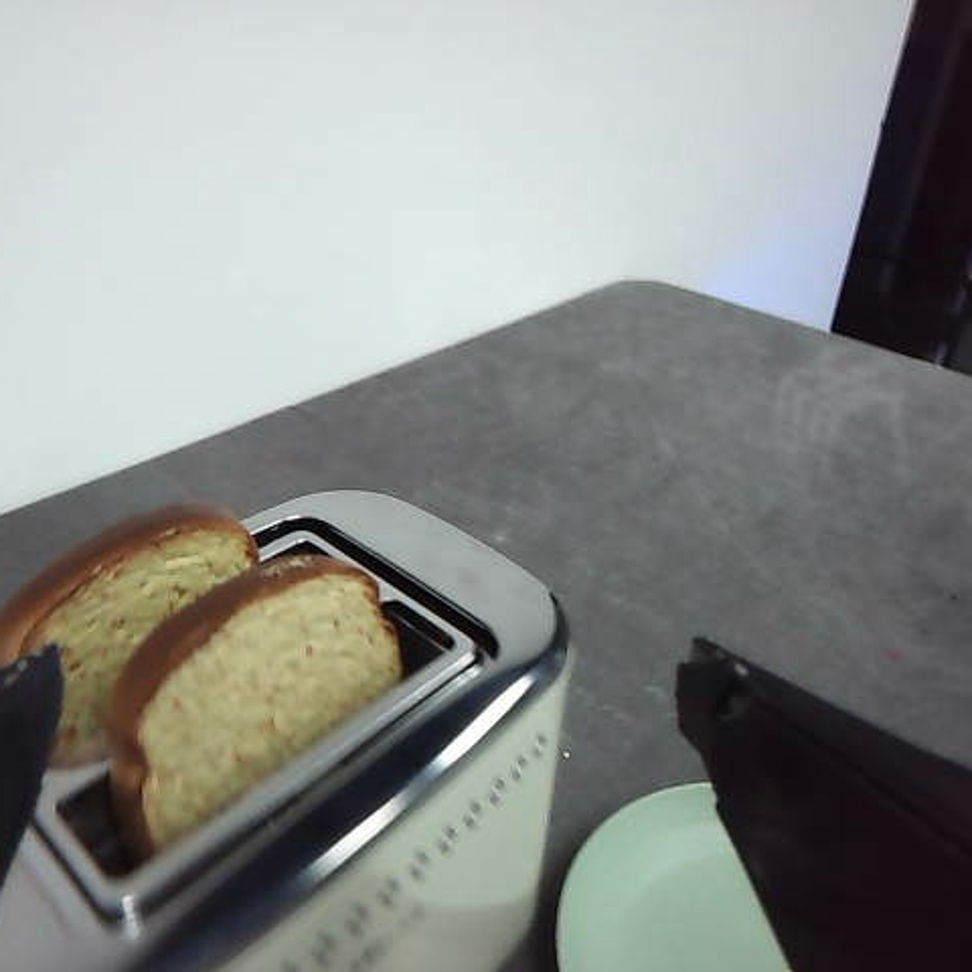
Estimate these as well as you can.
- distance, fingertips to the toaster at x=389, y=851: 0.18 meters
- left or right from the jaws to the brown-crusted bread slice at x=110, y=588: left
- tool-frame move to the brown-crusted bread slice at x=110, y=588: 0.09 meters left, 0.07 meters down, 0.17 meters forward
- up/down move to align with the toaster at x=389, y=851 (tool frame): 0.14 meters down
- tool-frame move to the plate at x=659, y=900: 0.14 meters right, 0.27 meters down, 0.23 meters forward
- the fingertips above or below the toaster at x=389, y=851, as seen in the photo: above
